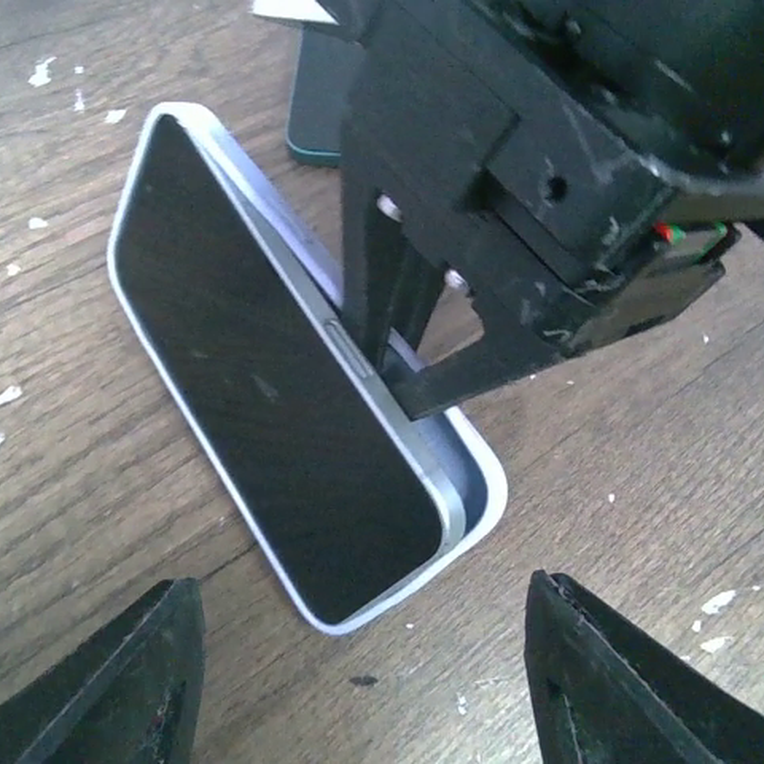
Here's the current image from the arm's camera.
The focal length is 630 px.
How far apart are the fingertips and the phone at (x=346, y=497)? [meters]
0.06 metres
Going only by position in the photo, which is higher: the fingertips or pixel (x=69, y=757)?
the fingertips
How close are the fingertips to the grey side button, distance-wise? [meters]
0.07 metres
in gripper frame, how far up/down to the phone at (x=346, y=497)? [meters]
down by 0.02 metres
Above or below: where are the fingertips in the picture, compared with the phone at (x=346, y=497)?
below
